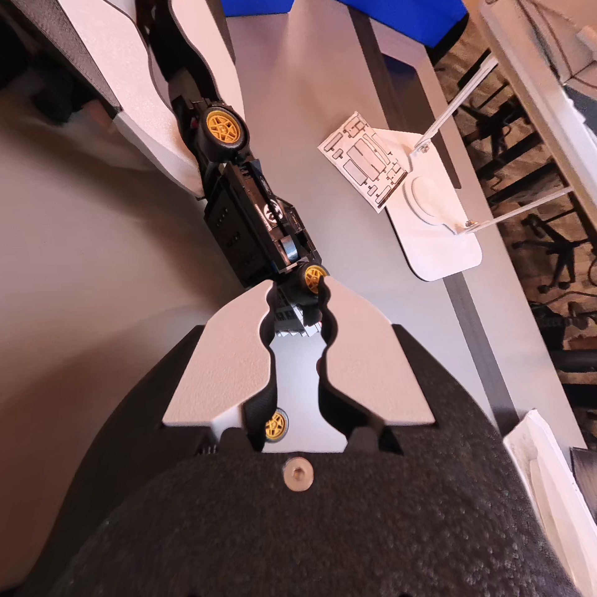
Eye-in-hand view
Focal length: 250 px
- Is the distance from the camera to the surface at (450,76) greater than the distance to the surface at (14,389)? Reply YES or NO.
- YES
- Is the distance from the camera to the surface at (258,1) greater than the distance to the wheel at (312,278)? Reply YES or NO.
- YES
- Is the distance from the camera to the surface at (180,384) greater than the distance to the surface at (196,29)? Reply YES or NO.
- NO
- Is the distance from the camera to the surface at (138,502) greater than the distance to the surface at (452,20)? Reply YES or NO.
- NO
